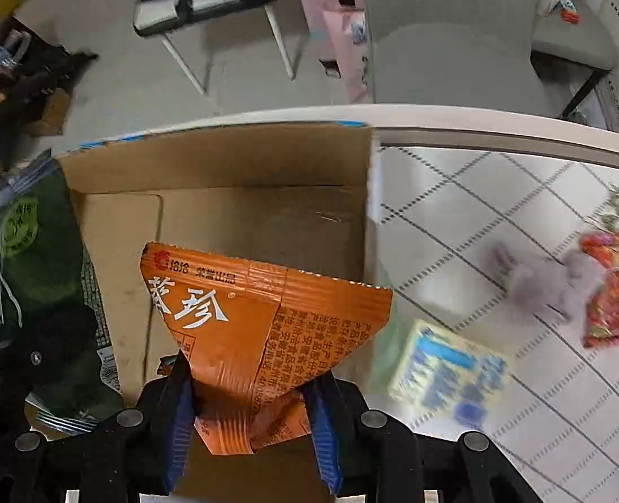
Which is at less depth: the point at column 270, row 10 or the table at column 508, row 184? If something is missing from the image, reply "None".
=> table at column 508, row 184
